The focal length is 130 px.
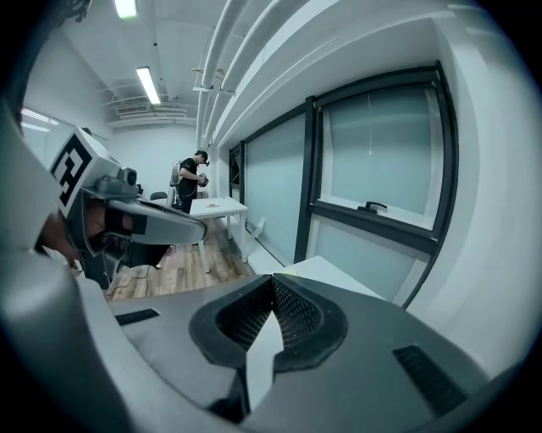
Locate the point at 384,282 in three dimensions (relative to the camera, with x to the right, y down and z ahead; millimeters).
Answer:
(696, 422, 595)

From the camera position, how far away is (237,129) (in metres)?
1.548

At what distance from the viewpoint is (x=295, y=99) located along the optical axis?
84.0 centimetres

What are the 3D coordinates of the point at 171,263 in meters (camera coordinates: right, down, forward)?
(-1.378, 0.667, 1.418)

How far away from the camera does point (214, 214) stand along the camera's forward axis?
3.935 feet

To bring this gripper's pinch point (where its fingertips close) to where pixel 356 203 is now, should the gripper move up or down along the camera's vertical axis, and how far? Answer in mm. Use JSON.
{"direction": "up", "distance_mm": 125}

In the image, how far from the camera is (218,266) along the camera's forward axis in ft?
4.856

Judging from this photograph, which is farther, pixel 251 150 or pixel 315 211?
pixel 251 150

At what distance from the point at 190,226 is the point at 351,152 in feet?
3.019

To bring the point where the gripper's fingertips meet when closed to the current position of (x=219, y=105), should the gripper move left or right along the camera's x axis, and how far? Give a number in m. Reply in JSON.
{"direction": "left", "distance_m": 0.623}

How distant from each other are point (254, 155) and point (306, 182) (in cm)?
127.9

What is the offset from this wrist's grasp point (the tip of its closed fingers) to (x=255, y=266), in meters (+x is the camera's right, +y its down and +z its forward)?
(-0.197, 0.563, 1.333)

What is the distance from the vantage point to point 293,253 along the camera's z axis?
1362mm

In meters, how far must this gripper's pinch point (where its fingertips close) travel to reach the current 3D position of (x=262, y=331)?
0.277

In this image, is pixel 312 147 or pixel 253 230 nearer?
pixel 312 147

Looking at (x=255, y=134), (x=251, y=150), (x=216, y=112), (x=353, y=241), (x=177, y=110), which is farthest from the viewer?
(x=177, y=110)

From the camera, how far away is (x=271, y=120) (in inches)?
50.85

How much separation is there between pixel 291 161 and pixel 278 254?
3.792ft

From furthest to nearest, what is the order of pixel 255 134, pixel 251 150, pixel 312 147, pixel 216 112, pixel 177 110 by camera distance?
pixel 177 110 → pixel 251 150 → pixel 255 134 → pixel 216 112 → pixel 312 147

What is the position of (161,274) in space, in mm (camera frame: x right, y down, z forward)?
(-1368, 737, 1195)

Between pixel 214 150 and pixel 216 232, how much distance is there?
6.911 feet

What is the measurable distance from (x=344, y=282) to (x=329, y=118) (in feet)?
3.366

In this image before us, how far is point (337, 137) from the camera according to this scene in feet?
2.472

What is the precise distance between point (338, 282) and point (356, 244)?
481mm

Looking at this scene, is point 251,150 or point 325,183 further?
point 251,150

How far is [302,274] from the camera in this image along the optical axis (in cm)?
45.6

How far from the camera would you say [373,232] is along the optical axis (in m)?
0.617
